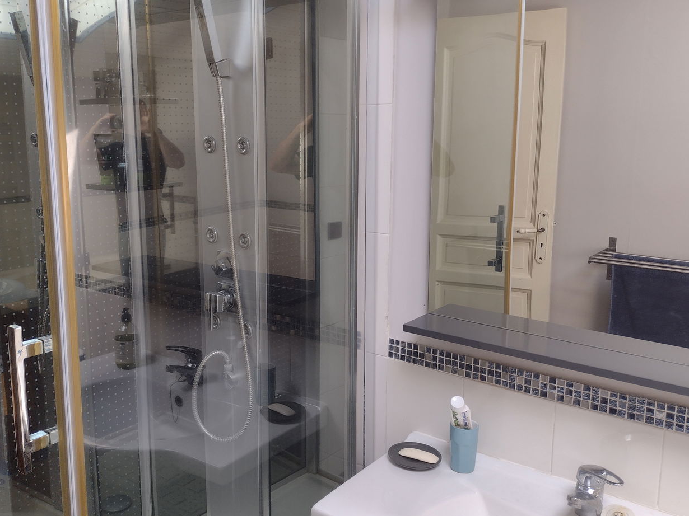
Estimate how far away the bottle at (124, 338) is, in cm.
205.7
